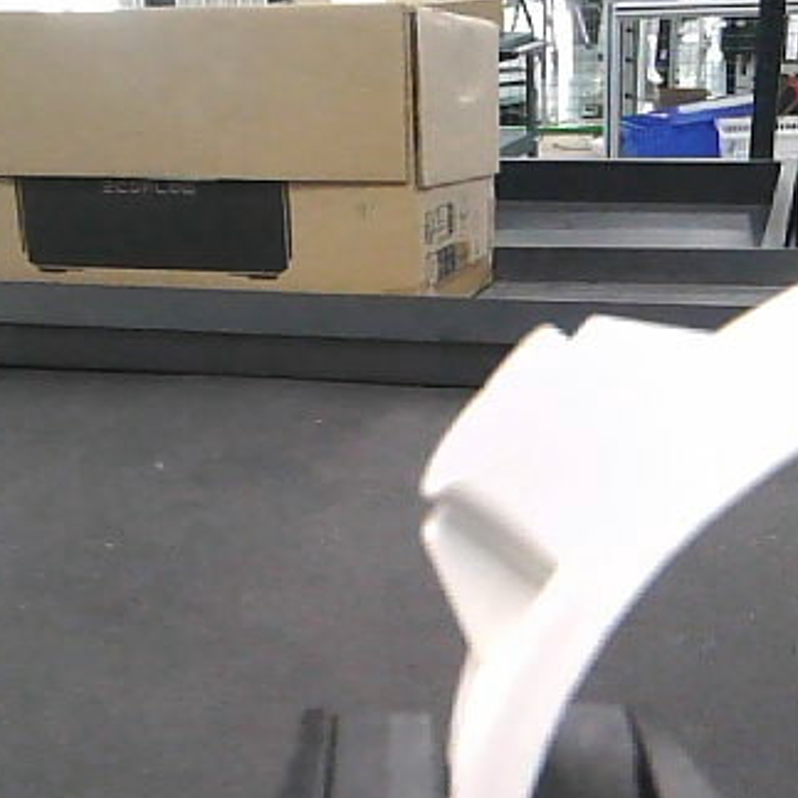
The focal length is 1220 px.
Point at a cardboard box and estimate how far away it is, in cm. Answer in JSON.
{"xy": [317, 159], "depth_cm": 95.1}
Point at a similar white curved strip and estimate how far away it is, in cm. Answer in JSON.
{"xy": [613, 433], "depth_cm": 9.3}
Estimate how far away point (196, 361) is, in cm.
103.0
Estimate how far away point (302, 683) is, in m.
0.631
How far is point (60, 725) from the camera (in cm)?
61.1
